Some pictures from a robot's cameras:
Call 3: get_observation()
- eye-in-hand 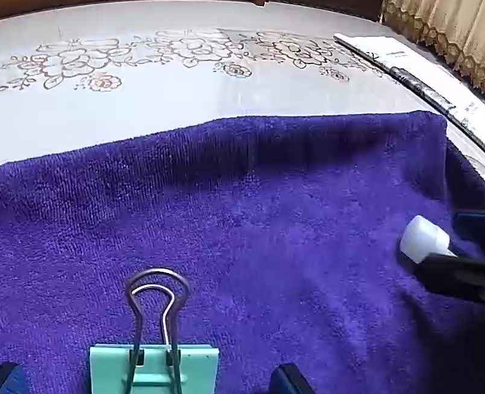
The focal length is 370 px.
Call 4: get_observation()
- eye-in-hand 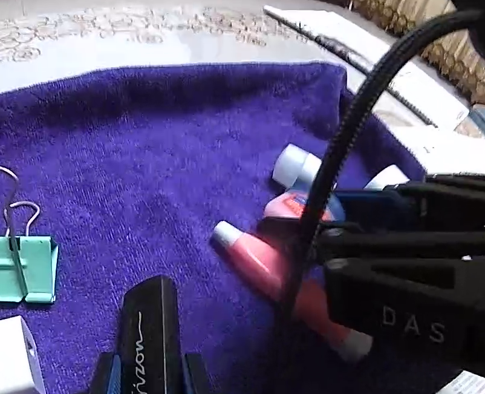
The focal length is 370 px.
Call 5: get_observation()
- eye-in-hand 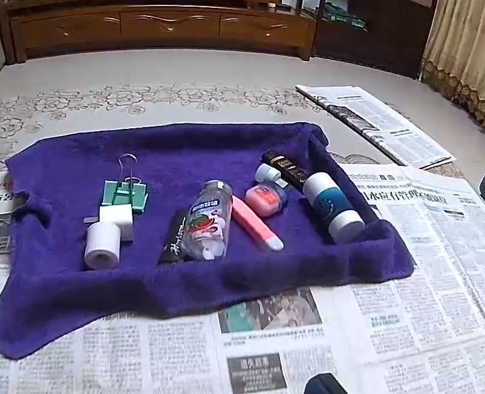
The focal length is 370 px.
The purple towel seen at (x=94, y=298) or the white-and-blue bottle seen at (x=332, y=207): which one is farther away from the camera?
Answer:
The white-and-blue bottle.
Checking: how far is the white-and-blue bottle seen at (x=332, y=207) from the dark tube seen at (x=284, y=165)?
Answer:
9.7 centimetres.
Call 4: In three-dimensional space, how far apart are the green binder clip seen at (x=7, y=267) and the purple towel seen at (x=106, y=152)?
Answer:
9.1 centimetres.
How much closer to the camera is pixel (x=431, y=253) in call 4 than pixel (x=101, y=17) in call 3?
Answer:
137.5 centimetres.
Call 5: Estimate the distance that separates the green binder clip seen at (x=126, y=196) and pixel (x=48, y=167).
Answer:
9.6 centimetres.
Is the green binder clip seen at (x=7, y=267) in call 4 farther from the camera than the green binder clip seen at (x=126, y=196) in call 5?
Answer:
No.
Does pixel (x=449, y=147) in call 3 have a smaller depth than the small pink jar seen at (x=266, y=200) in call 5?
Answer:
Yes.
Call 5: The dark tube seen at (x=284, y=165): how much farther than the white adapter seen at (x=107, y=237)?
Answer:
15.6 centimetres.
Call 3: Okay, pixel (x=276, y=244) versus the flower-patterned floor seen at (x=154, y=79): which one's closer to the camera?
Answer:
Pixel (x=276, y=244).
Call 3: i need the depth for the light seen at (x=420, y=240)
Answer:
18.0 centimetres.
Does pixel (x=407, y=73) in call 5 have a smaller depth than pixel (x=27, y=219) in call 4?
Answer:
No.
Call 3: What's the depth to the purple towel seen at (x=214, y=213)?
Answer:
17.7 centimetres.
